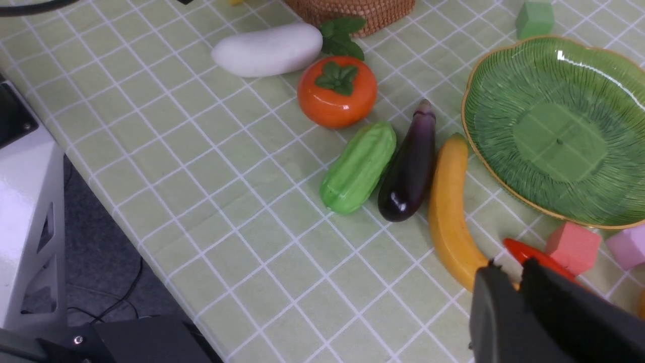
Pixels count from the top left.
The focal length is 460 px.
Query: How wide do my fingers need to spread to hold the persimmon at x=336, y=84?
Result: 86 millimeters
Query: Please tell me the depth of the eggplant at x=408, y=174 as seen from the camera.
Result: 462 millimeters
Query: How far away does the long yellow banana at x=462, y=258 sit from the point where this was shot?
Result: 429 millimeters
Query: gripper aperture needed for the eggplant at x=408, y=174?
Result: 44 millimeters
